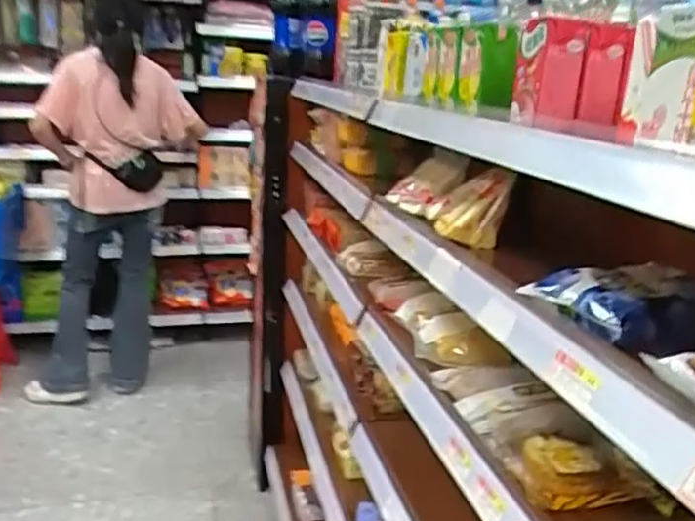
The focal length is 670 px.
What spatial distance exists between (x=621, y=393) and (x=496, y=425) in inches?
11.72

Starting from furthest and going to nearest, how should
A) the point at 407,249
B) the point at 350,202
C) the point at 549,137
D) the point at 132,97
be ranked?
the point at 132,97 > the point at 350,202 > the point at 407,249 > the point at 549,137

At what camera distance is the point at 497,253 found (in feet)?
3.005

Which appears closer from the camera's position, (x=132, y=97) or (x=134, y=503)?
(x=134, y=503)

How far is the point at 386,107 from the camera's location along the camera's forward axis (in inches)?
43.56

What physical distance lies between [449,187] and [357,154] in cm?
51.6

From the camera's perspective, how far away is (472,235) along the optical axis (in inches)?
35.73

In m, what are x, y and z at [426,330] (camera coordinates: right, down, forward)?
(0.126, 0.111, 1.064)

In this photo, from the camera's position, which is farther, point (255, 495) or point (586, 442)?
point (255, 495)

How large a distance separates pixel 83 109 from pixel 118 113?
7.81 inches

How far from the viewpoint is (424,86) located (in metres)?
1.003

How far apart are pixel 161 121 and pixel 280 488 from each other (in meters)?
1.473

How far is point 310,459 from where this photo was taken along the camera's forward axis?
1.808m

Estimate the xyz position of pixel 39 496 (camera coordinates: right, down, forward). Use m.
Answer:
(-1.015, 0.782, 2.314)

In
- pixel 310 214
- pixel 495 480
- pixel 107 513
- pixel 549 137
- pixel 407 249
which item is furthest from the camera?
pixel 107 513

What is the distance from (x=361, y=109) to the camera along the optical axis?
1195 mm

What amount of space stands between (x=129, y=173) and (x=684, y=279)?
7.846 ft

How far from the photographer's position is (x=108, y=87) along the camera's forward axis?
2.584 m

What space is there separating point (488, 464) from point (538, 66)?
1.370ft

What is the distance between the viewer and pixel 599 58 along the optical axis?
0.651 m

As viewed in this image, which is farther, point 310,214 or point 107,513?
point 107,513

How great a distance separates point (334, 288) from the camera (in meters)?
1.618

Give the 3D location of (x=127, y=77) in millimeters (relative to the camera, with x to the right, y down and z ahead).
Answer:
(-791, -662, 2498)
